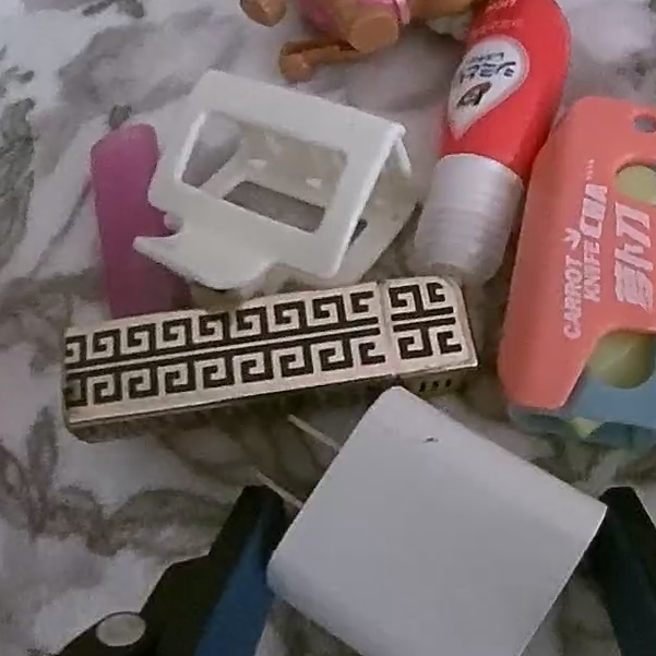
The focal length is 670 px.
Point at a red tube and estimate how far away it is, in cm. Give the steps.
Location: (505, 88)
Opposite edges: (444, 117), (539, 148)
Size in pixels = √((539 - 444)² + (148 - 117)²) = 100 px
True size ≈ 2.2 cm
Distance = focal length · true size / size in pixels = 670 · 2.2 / 100 = 14.7 cm
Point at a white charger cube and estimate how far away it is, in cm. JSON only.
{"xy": [432, 552], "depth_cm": 9.9}
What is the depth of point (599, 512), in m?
0.10
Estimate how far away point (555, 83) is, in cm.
14.3
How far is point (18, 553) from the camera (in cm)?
12.9
